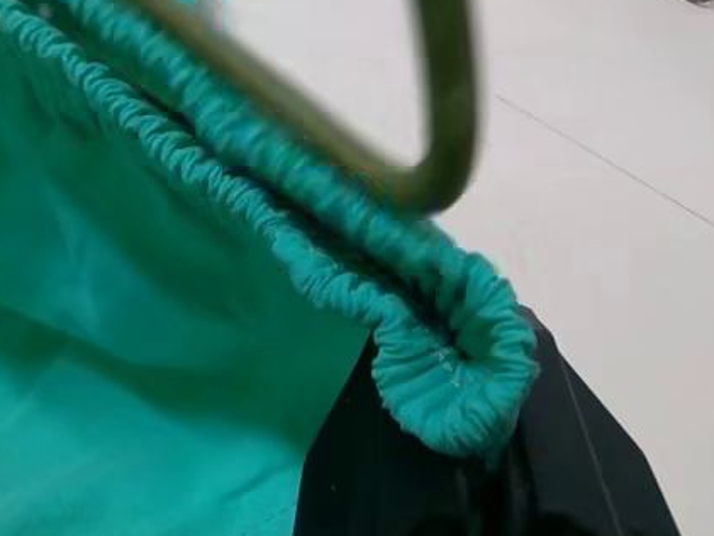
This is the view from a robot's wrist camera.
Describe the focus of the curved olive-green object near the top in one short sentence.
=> The curved olive-green object is blurry.
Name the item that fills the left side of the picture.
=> teal fabric with elastic edge
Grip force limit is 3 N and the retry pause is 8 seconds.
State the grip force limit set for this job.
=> 3 N
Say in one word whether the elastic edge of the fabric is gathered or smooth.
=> gathered
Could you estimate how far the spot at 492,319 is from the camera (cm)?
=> Roughly 6.6 cm.
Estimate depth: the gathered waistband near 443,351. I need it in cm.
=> Roughly 6.6 cm.
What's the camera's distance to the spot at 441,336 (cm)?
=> Roughly 6.8 cm.
